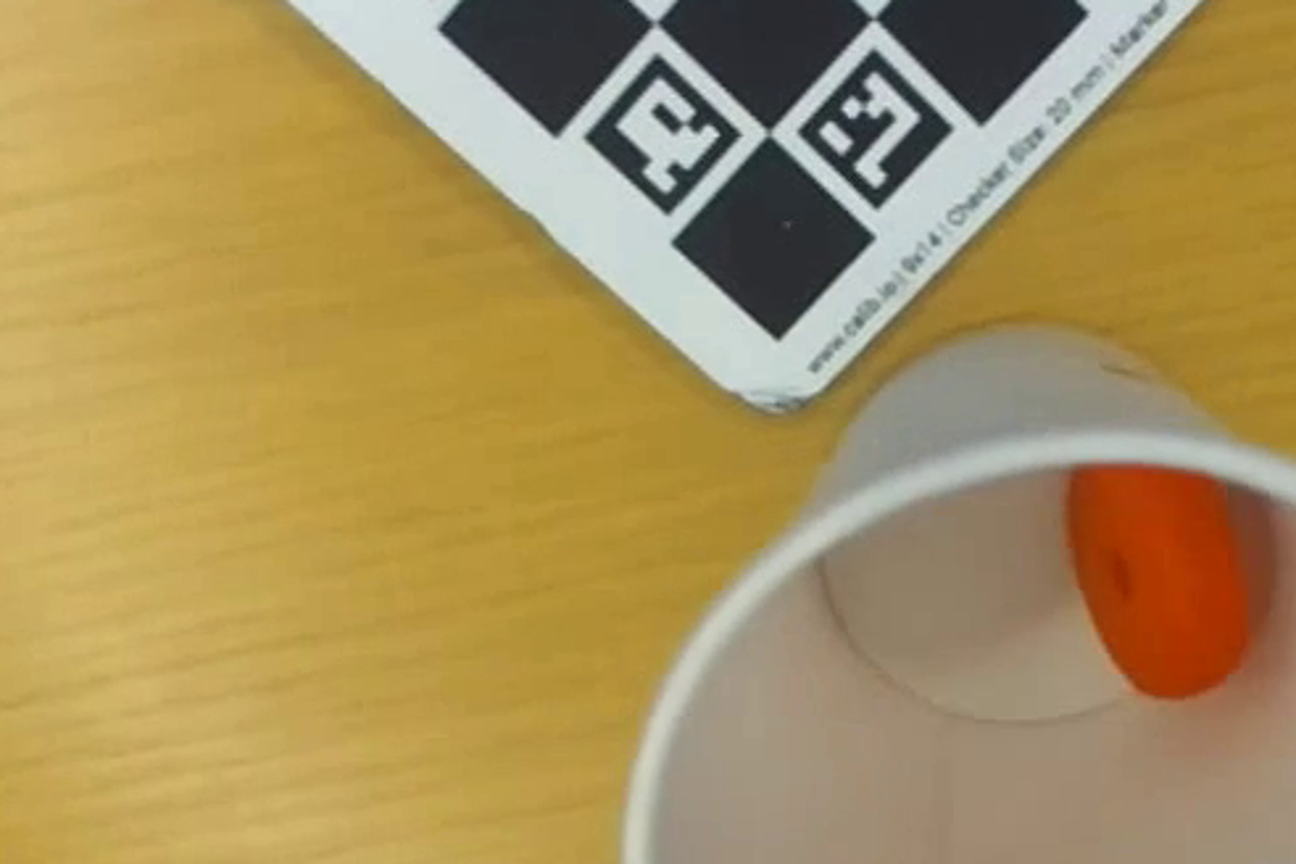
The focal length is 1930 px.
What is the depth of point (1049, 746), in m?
0.29
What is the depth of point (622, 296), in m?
0.27
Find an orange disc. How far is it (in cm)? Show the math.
Position in the image: (1157, 588)
Endpoints: (1077, 588), (1251, 572)
Apparent size = √((1251 − 1077)² + (588 − 572)²) = 175 px
Physical size ≈ 2.4 cm
Distance = focal length × physical size / apparent size = 1930 × 2.4 / 175 = 26.5 cm
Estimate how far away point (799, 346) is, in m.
0.27
